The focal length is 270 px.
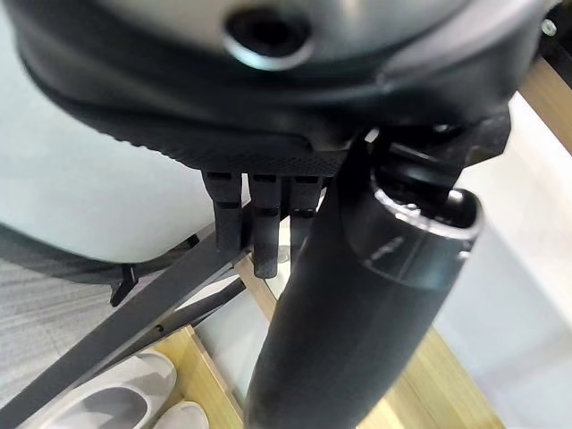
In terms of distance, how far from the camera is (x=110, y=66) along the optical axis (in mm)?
43

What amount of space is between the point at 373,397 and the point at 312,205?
0.276ft

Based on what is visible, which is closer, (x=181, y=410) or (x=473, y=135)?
(x=473, y=135)

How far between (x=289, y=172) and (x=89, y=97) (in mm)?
49

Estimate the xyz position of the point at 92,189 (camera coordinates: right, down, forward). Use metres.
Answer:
(-0.359, -0.063, 0.470)

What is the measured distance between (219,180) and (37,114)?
46.8 centimetres

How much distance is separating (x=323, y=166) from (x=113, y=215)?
566 mm

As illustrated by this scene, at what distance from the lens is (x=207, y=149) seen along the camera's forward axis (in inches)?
2.57

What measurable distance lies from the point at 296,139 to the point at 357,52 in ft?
0.070

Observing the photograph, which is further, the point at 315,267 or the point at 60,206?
the point at 60,206

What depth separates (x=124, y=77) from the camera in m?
0.044

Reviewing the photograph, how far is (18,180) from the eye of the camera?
433 mm

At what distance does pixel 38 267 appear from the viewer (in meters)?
0.615

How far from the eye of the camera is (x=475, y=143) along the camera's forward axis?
0.195 ft

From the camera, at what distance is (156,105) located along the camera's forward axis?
4.9cm

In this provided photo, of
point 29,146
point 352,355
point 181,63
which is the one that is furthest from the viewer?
point 29,146

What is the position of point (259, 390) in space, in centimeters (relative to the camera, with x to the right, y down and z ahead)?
(-1.3, 5.4, 8.9)

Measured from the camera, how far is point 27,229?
0.483 meters

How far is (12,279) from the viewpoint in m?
0.560

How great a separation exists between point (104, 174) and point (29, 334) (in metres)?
0.374

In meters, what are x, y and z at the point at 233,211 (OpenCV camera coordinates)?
(-0.033, -0.007, 0.136)

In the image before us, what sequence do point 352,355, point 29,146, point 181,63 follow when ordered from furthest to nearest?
point 29,146, point 352,355, point 181,63

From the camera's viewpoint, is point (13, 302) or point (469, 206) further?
point (13, 302)
